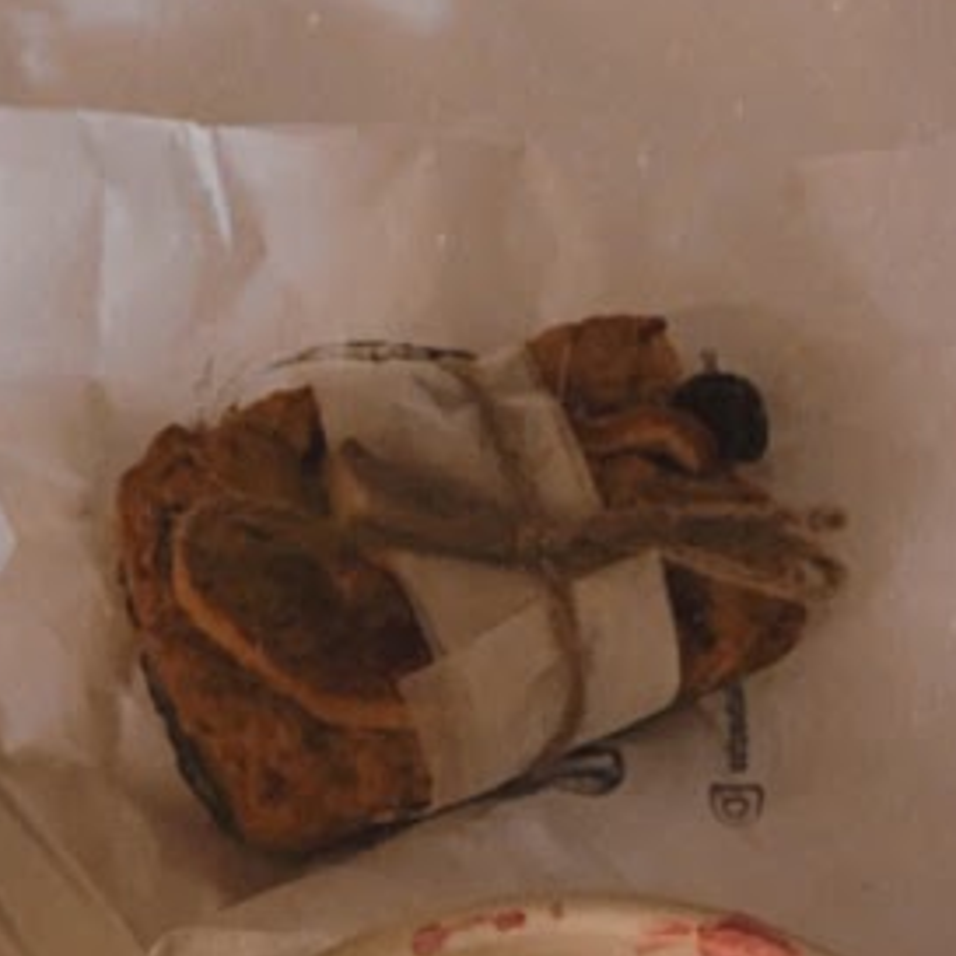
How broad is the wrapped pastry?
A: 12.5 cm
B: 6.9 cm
B
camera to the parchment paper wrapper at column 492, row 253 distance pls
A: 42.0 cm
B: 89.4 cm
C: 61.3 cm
C
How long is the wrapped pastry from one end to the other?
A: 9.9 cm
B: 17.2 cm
A
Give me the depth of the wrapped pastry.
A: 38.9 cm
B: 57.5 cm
B
